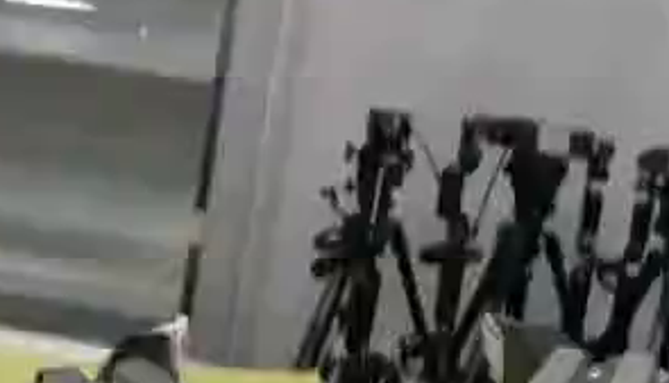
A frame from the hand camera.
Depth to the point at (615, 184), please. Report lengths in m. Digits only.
1.648

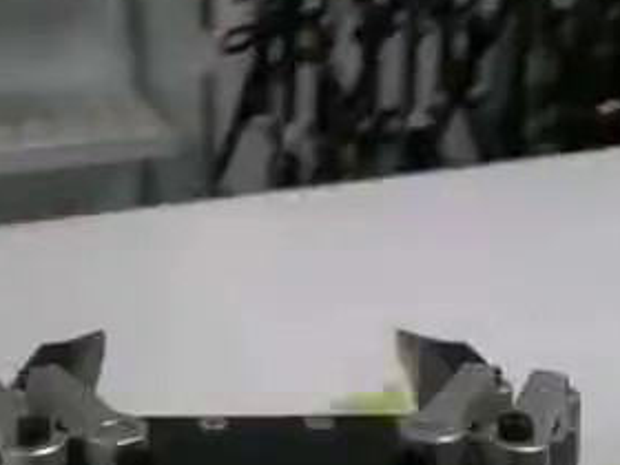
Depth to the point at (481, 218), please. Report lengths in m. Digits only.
0.653

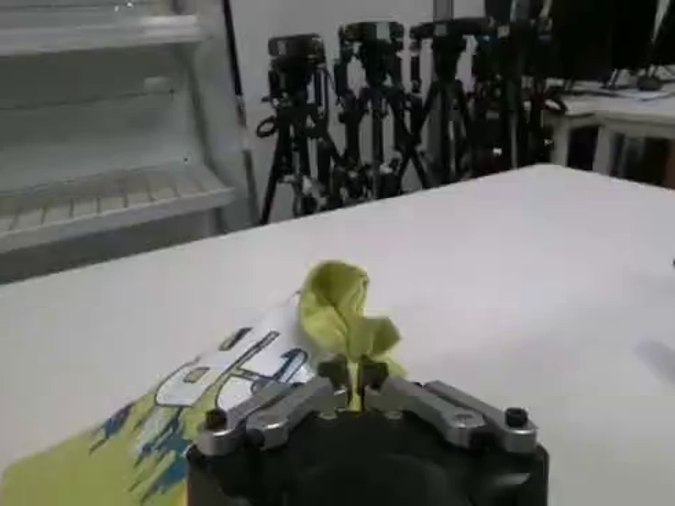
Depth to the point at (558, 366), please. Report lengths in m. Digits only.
0.350

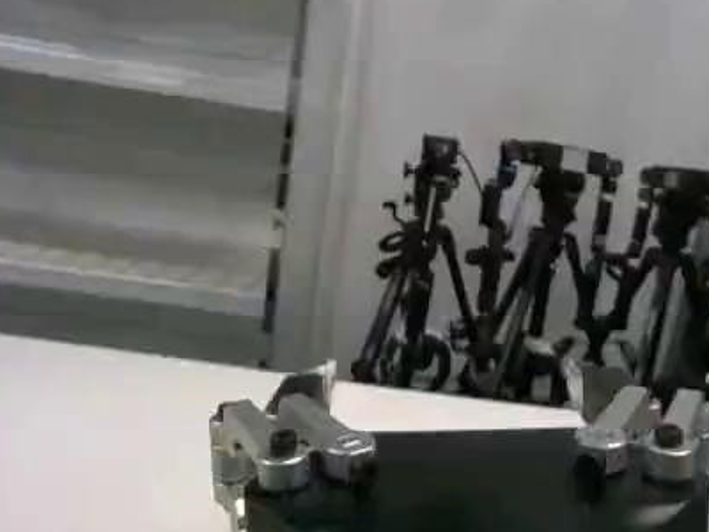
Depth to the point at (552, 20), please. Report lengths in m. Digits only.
1.457

